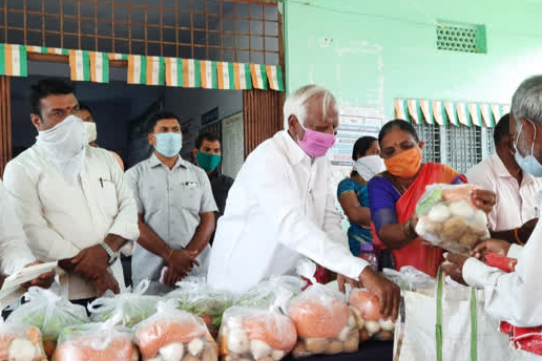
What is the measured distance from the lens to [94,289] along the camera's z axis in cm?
274

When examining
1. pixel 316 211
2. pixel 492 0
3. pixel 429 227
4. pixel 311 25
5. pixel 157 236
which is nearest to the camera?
pixel 429 227

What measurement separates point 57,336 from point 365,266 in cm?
97

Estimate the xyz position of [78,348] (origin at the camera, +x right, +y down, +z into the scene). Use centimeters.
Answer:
(-47, 41, 144)

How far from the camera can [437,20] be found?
21.1ft

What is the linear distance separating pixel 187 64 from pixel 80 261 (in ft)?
9.47

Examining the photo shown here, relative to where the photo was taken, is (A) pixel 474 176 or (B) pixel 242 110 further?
(B) pixel 242 110

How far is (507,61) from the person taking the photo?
6.79 m

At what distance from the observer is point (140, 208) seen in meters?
4.07

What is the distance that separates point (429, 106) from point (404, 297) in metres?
4.75

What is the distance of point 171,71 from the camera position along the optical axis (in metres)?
5.07

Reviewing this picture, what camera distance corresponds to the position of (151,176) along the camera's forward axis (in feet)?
13.4

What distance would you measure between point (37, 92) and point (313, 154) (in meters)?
1.31

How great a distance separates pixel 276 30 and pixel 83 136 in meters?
3.22

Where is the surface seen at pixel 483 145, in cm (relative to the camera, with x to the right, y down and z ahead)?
(241, -40, 667)

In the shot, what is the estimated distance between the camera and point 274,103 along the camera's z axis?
219 inches

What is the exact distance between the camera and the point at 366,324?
6.53 feet

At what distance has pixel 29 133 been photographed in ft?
40.2

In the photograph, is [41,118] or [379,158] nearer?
[41,118]

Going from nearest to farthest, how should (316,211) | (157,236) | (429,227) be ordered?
(429,227) → (316,211) → (157,236)

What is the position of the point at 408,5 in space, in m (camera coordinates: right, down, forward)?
(1.45, -1.85, 6.21)

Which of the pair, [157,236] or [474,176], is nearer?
[474,176]

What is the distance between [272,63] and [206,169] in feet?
4.92
